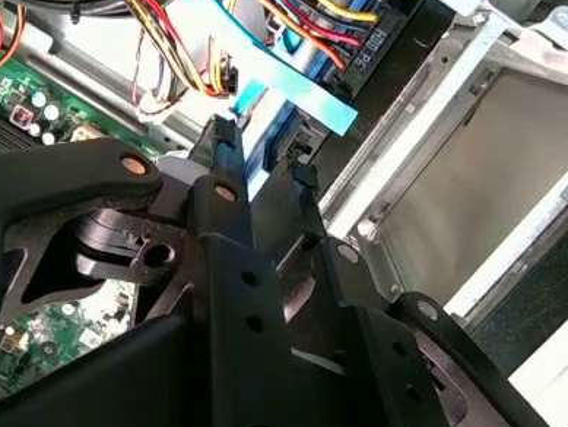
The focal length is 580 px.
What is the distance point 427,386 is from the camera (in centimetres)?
9.0

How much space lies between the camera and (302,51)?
177 mm

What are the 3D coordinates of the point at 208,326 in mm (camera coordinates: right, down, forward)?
(-11, 16, 79)

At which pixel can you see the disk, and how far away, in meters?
[393, 43], 0.171 meters

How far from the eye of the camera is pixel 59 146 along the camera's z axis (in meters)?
0.100

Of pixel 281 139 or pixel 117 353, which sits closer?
pixel 117 353

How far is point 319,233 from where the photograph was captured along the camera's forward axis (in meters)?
0.128

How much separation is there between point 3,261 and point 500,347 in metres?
0.152

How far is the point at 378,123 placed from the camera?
0.179 meters

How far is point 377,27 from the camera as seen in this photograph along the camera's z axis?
0.159 metres

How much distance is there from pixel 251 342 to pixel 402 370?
25 mm

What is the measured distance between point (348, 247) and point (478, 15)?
0.286ft

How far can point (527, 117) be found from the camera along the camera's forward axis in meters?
0.249

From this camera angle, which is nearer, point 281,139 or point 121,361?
point 121,361

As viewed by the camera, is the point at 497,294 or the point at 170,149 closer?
the point at 497,294

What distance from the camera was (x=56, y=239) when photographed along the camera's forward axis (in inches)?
3.97

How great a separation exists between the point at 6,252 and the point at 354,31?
0.387 feet

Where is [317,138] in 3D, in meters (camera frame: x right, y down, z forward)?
(0.010, -0.023, 0.180)
